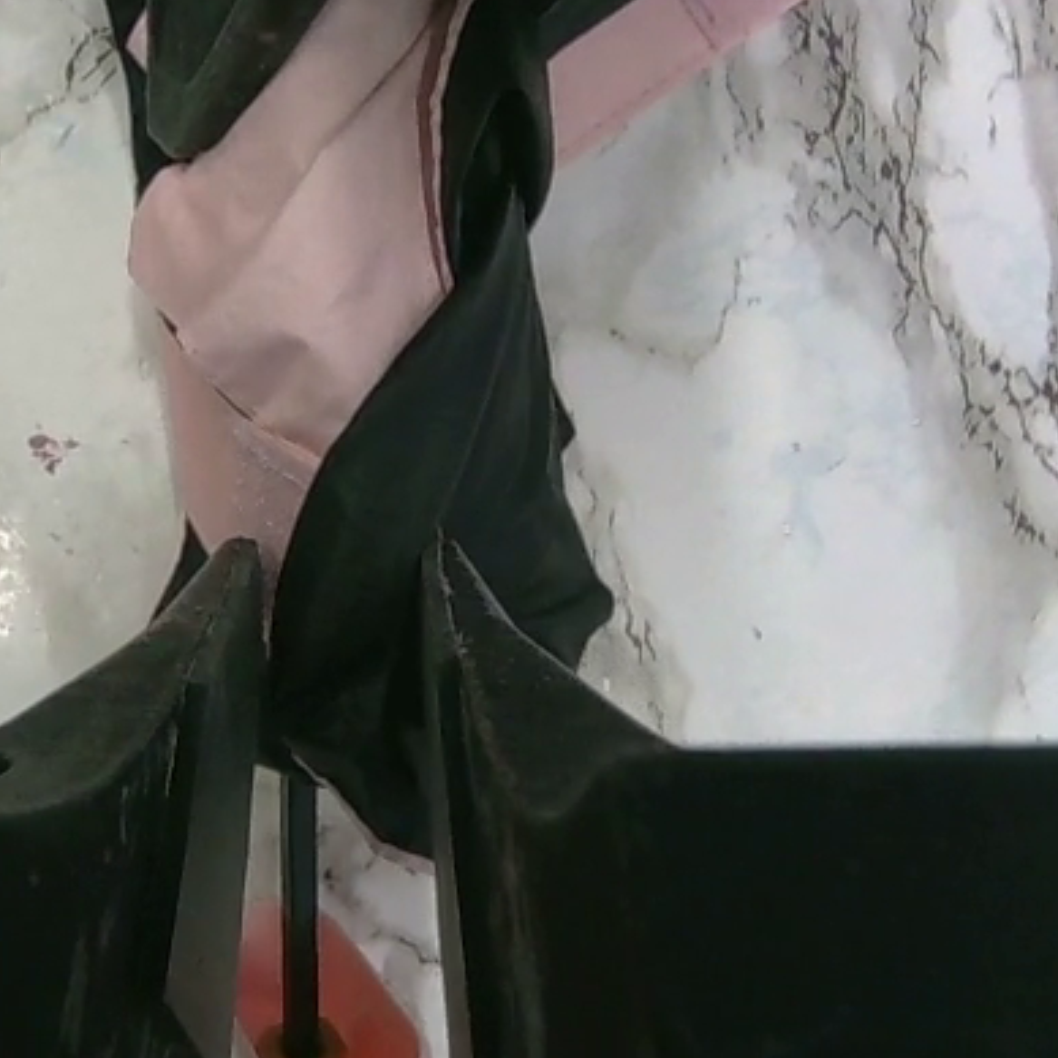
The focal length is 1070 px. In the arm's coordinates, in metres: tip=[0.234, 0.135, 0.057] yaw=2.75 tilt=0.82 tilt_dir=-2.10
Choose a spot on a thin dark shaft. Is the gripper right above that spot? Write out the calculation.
Thin dark shaft: pixel (303, 1024)
Where the gripper would land: (347, 565)
Gap right in the picture ≈ -0.006 m
Gap up in the picture ≈ -0.074 m
Picture right, in the arm's axes = (cos(yaw), sin(yaw)) = (cos(2.75), sin(2.75)) = (-0.924, 0.382)
Picture up, in the arm's axes = (-sin(yaw), cos(yaw)) = (-0.382, -0.924)
Move = gap right × picture right + gap up × picture up = -0.006 × (-0.924, 0.382) + (-0.074) × (-0.382, -0.924) = (0.034, 0.066) m
Target = tip + move = (0.234, 0.135) + (0.034, 0.066) = (0.268, 0.201) m
Distance to move = √(0.034² + 0.066²) = 0.074 m
Lined up (within 0.02 m)? 0.074 ≥ 0.02, so no
